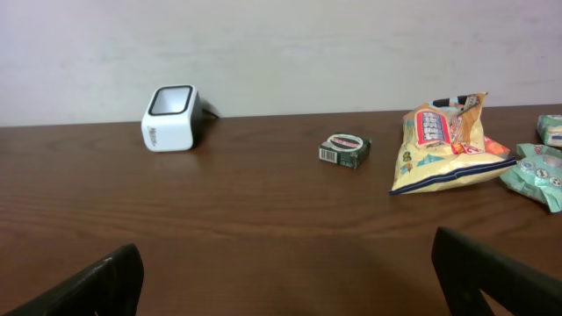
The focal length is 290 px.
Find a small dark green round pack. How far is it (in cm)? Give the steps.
Location: (345, 150)
Edge pixels: (320, 144), (366, 155)
Span in pixels = sqrt((366 - 320)**2 + (155 - 144)**2) = 47 px
Real span ~ 7.1 cm
Depth = focal length * real span / span in pixels = 290 * 7.1 / 47 = 43.8 cm
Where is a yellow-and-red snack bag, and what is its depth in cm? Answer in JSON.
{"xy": [443, 144], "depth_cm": 37.3}
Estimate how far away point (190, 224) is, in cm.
35.3
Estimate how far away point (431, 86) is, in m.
0.57
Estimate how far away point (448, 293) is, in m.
0.09
